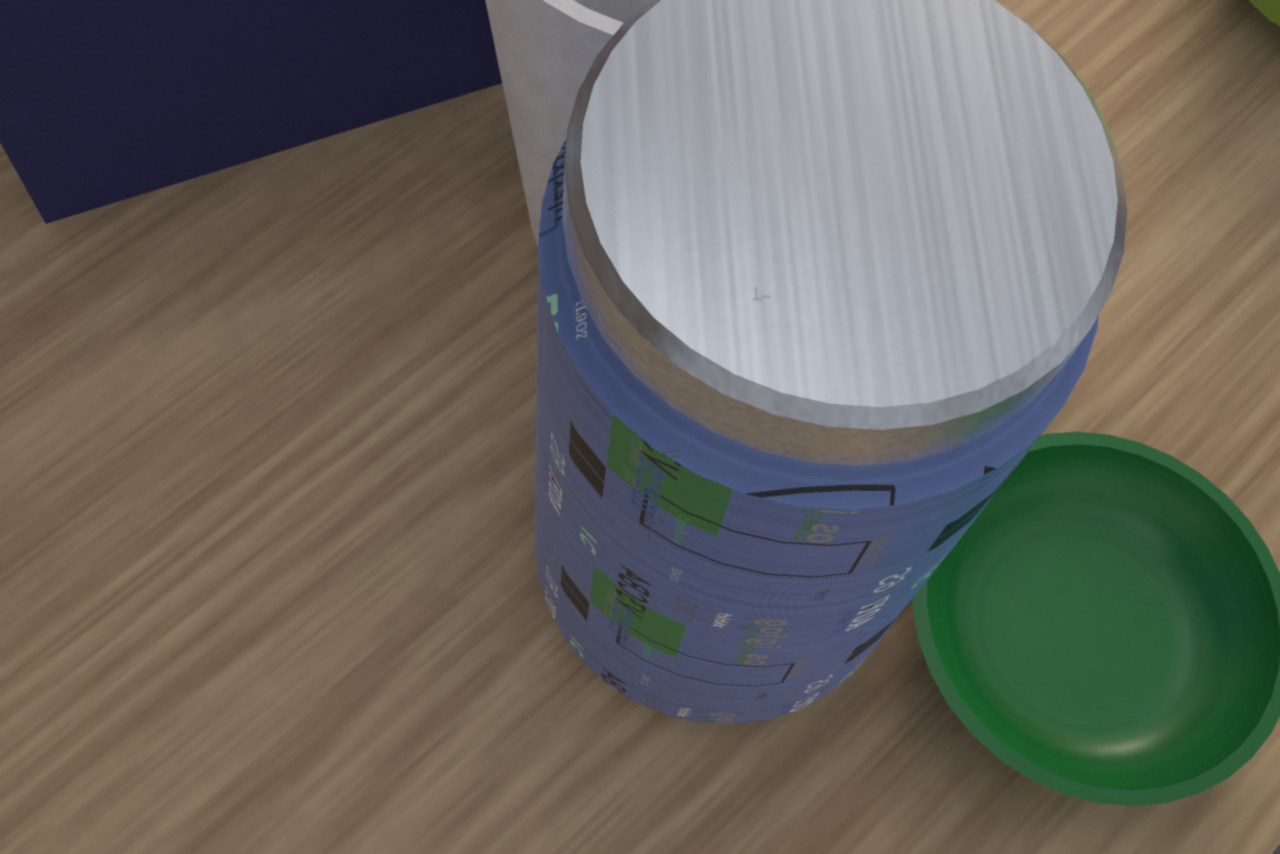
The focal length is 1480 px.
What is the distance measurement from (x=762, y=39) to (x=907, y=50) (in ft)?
0.063

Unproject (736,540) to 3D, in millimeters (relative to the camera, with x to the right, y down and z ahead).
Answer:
(13, 16, 204)

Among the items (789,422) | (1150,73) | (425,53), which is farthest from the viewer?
(1150,73)

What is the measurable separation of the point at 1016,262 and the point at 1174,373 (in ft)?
0.600

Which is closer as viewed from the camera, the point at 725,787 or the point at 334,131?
the point at 725,787

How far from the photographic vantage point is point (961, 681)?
30.2 centimetres

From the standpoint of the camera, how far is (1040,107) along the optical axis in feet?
0.629

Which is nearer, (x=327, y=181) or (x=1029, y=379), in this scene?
(x=1029, y=379)

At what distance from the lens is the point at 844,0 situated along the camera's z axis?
7.74 inches

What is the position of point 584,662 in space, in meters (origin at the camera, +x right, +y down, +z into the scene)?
(-0.011, 0.048, 0.302)

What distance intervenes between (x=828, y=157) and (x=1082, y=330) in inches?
1.49

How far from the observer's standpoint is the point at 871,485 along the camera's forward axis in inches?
7.39

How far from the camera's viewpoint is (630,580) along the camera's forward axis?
0.783 feet

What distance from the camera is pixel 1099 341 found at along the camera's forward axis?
0.349 meters

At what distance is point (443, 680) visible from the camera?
305 mm

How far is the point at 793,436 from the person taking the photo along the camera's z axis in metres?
0.177

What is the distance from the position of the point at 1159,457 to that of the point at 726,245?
17.3cm
